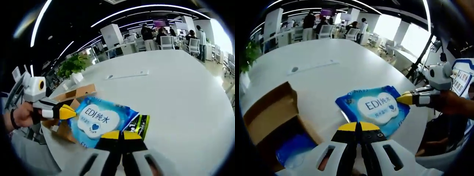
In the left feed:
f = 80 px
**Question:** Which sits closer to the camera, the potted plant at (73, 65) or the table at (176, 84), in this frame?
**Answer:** table

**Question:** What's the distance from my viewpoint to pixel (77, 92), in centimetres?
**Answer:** 27.1

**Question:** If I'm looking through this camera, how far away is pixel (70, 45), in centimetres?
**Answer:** 394.7

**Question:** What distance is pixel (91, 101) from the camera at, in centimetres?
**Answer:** 19.8

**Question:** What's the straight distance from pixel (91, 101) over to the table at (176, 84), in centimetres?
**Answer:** 32.1

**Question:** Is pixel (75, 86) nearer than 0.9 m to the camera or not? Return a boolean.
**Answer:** True

